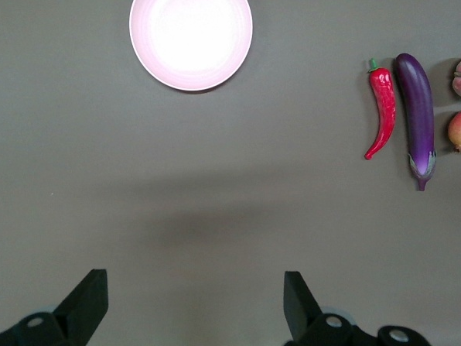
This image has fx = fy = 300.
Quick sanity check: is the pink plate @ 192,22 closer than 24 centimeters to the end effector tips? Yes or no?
No
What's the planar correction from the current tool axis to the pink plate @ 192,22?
Left 3.0 centimeters, up 26.5 centimeters
